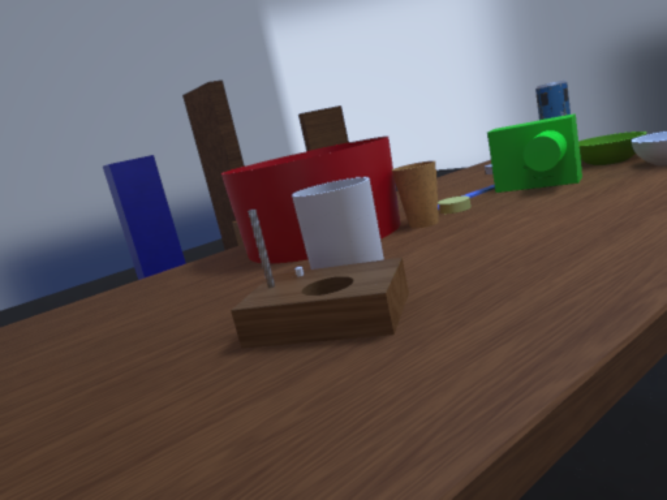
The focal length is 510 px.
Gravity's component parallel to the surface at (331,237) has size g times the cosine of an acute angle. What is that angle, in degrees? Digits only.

1

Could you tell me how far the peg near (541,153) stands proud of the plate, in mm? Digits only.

57

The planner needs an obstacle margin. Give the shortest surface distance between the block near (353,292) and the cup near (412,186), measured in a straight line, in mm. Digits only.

224

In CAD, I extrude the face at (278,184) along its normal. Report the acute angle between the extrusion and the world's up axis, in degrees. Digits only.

87

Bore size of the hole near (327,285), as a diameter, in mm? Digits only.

40

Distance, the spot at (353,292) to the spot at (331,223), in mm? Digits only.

116

